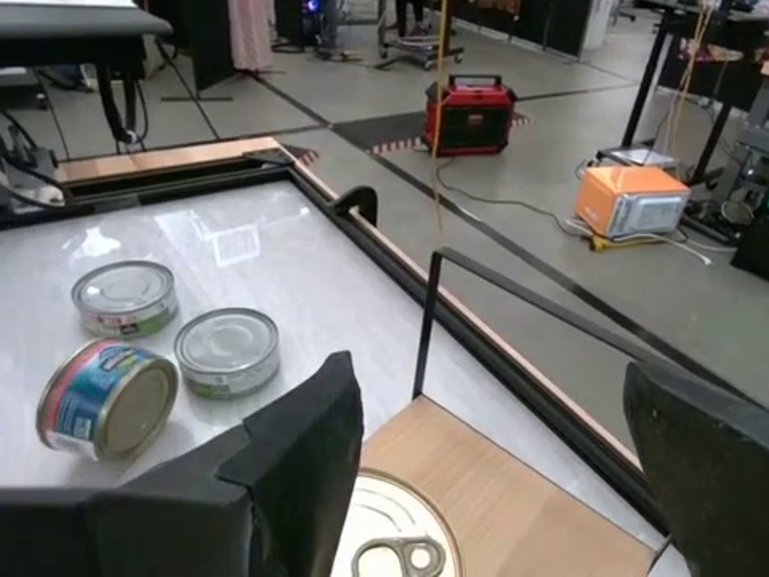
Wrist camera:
i wonder if the gold-lidded tin located at [111, 390] is wider than 20 cm
a: Yes
b: No
=> b
i wonder if the grey-lidded tin located at [228, 342] is wider than 10 cm
a: No
b: Yes
=> a
How far back from the lens is the gold-lidded tin located at [111, 390]?
a: 32.8 cm
b: 15.3 cm
=> a
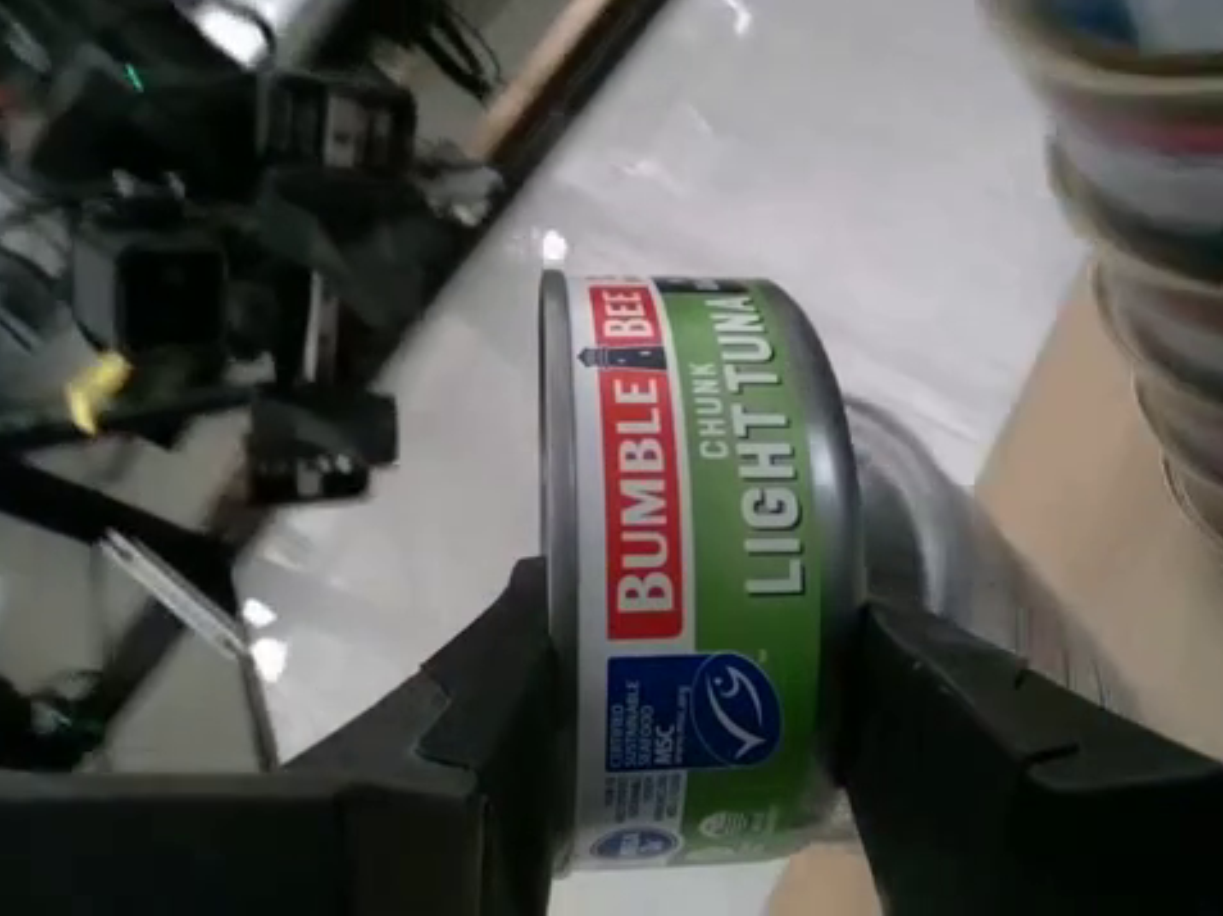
i wonder if the green-labelled tuna tin is wider than 2.3 cm
a: Yes
b: No
=> a
How far back from the lens is the green-labelled tuna tin?
a: 18.5 cm
b: 9.2 cm
=> b
